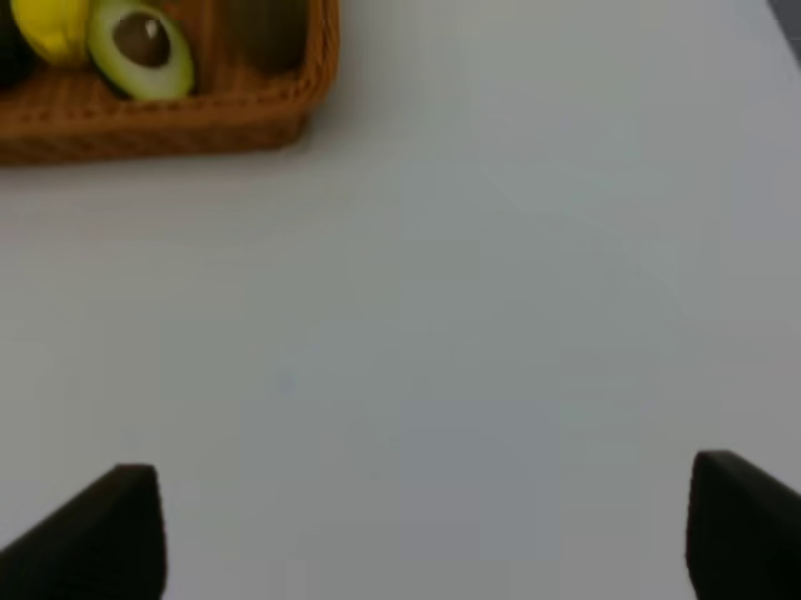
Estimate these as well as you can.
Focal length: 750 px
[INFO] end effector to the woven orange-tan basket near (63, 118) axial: 34.1 centimetres.
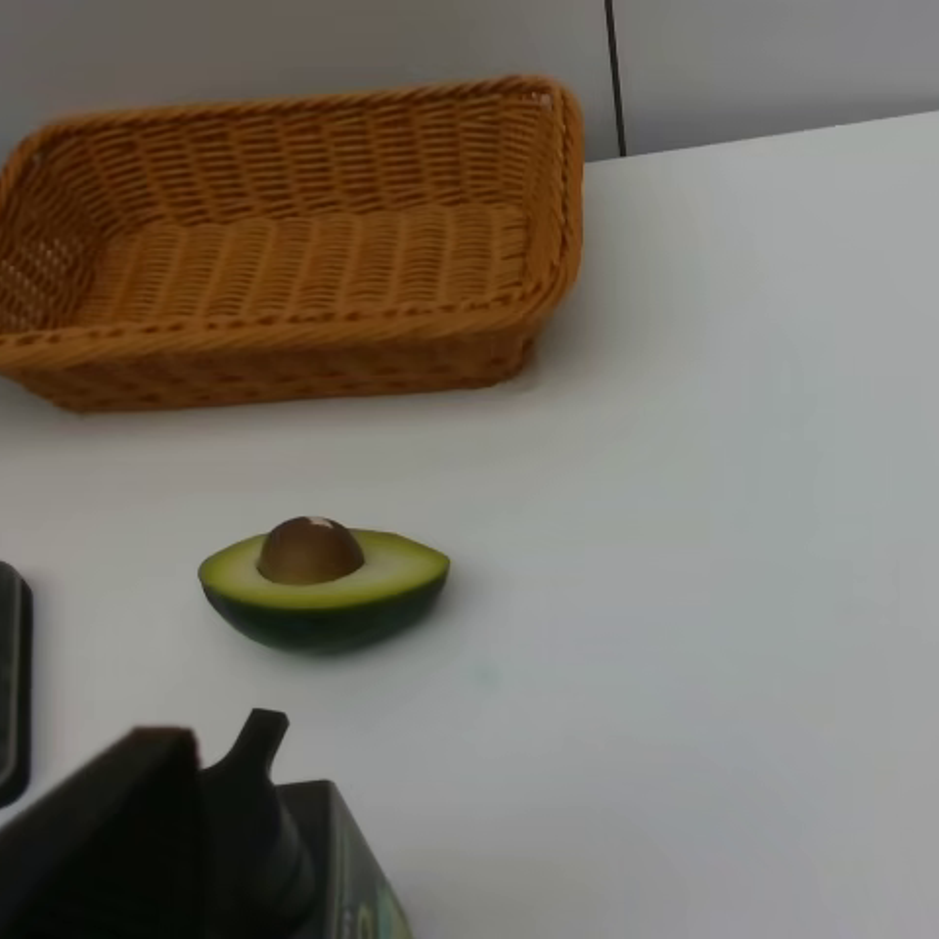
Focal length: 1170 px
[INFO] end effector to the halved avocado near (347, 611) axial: 27.8 centimetres.
